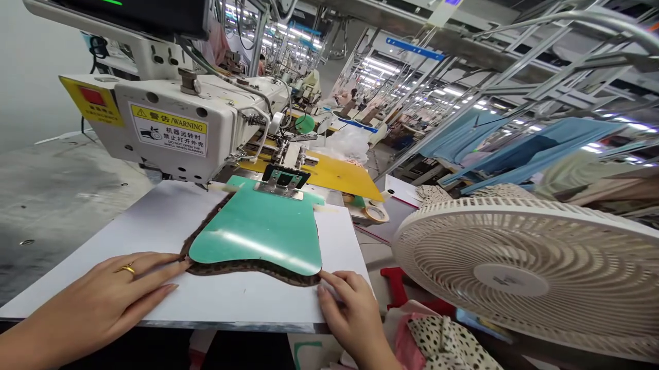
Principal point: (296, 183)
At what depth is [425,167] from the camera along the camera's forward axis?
11.535 feet

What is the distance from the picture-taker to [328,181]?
57.7 cm

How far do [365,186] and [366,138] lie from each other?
1.457 feet

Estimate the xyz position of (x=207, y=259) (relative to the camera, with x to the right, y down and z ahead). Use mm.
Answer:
(-131, 147, 236)

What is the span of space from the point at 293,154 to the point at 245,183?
6.81 inches

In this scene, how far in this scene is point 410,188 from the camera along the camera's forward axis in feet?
4.394

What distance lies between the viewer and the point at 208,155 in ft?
0.694

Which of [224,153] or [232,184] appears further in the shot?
[232,184]

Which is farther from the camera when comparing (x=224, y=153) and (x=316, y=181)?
(x=316, y=181)

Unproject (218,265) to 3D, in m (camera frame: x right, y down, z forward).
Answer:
(-0.122, 0.169, 0.251)

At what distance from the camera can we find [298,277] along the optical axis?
0.275 m

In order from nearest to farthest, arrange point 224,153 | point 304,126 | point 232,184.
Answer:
point 224,153
point 232,184
point 304,126

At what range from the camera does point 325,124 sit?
798 mm

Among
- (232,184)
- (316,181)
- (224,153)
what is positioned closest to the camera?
(224,153)

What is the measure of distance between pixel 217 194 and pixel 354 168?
2.048 feet

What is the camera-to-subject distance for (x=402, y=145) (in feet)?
15.894

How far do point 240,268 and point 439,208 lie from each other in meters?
0.393

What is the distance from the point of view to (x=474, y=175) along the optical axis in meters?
1.650

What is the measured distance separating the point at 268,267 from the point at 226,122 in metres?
0.296

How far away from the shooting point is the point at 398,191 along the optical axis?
4.032 feet

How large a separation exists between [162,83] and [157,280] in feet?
1.005

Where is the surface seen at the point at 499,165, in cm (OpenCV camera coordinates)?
(197.8, -23.3, 156.9)
